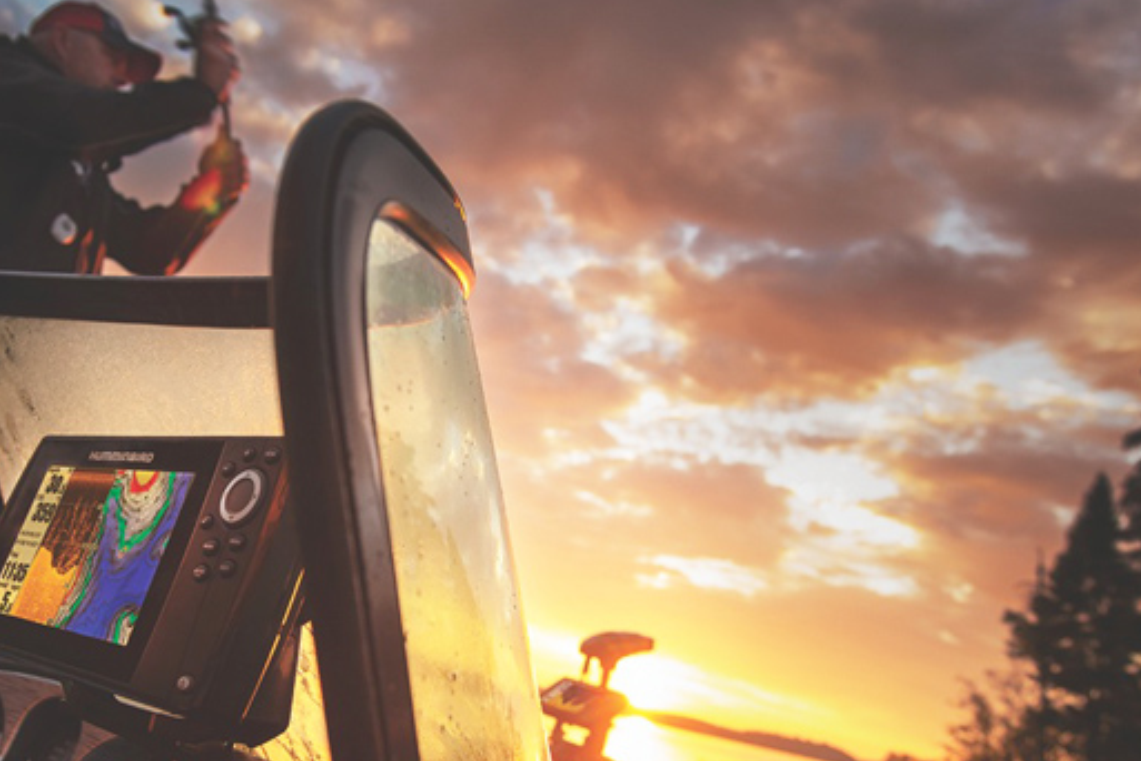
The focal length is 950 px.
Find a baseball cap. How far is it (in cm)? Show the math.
Position in the image: (103, 32)
Opposite edges: (43, 10), (159, 65)
Size in the image = √((159 − 43)² + (65 − 10)²) = 128 px
Real size ≈ 30.6 cm
Distance = focal length × real size / size in the image = 950 × 30.6 / 128 = 227.1 cm
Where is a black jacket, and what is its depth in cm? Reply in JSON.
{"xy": [25, 183], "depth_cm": 201.6}
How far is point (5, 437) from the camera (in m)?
1.271
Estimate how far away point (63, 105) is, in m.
1.913
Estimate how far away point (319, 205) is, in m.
0.688
